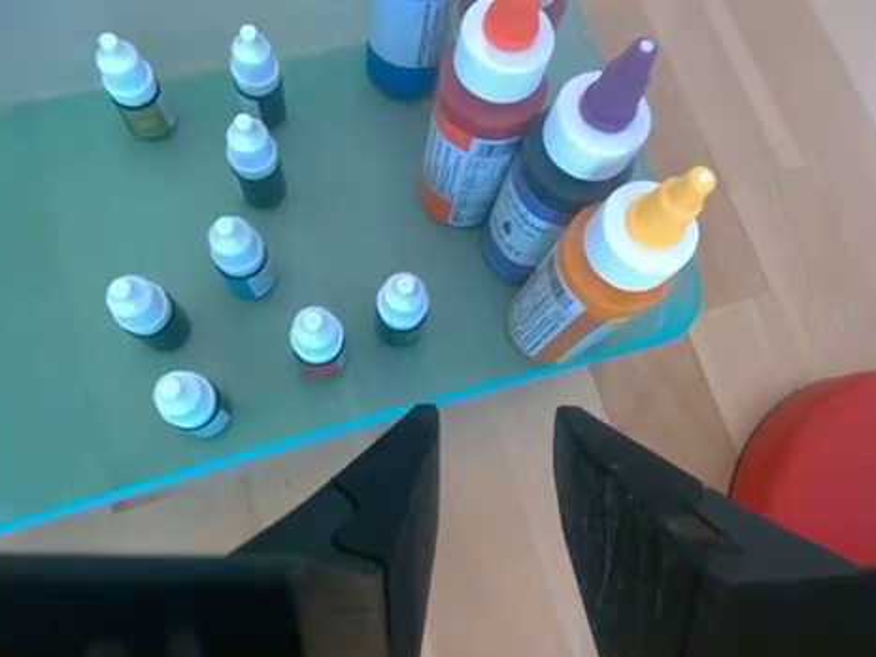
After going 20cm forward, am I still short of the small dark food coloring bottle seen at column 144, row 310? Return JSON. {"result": false}
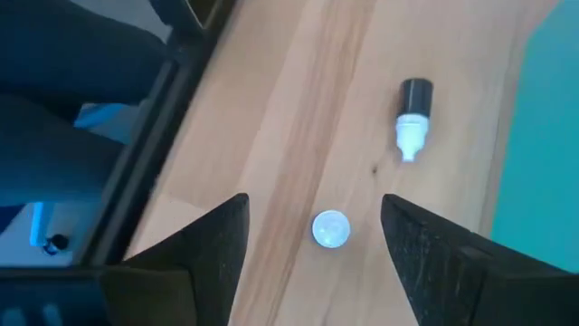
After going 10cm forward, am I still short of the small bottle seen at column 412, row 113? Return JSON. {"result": false}
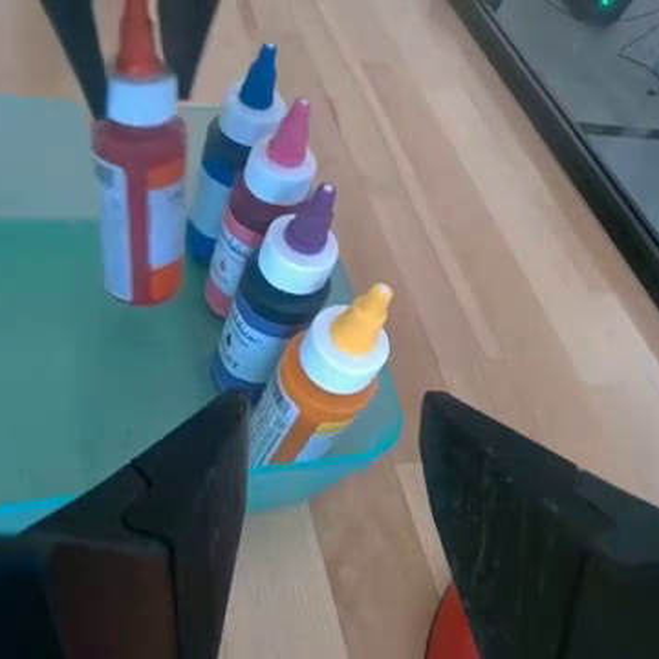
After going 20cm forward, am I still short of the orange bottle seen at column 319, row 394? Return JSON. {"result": false}
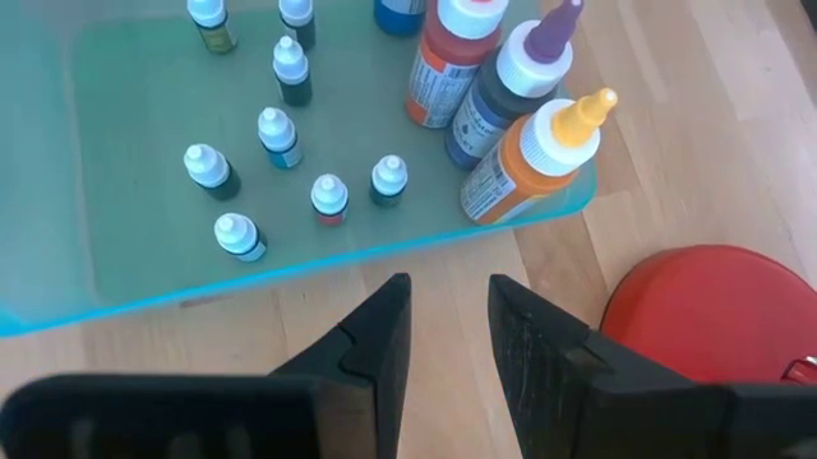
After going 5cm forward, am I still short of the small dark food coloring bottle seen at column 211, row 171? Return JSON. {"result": true}
